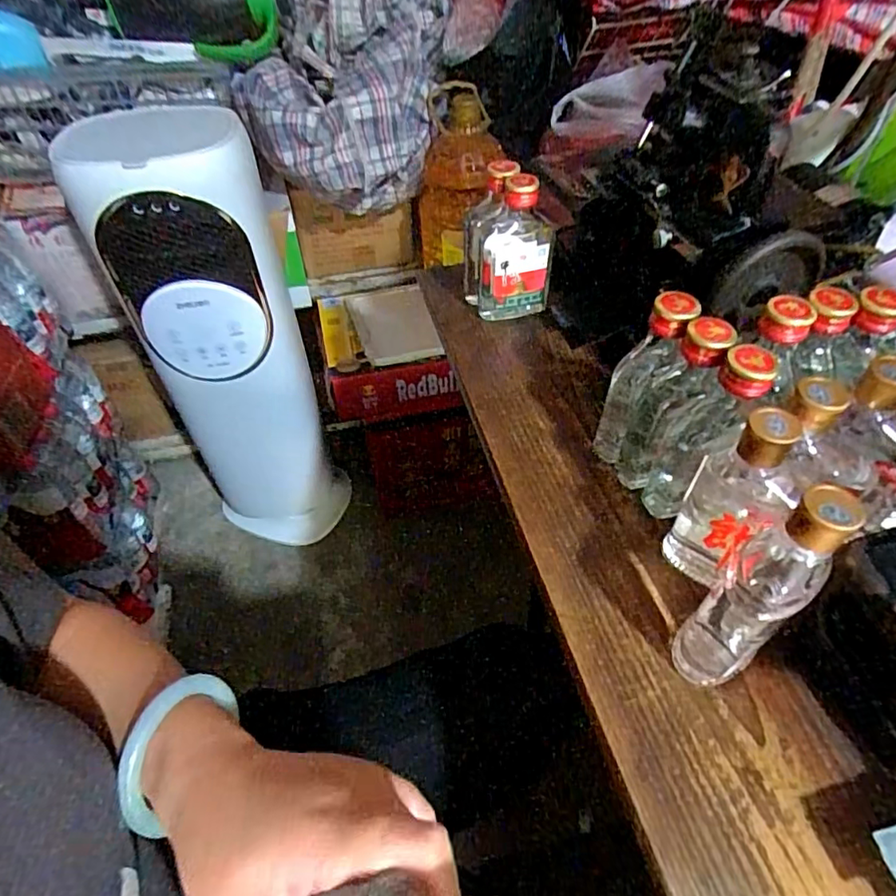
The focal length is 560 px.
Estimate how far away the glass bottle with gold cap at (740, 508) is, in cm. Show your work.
Endpoints: (663, 556), (801, 425)
Real size: about 11.1 cm
Size in the image = sqrt((801 - 663)^2 + (556 - 425)^2) = 190 px
Depth = focal length * real size / size in the image = 560 * 11.1 / 190 = 32.7 cm
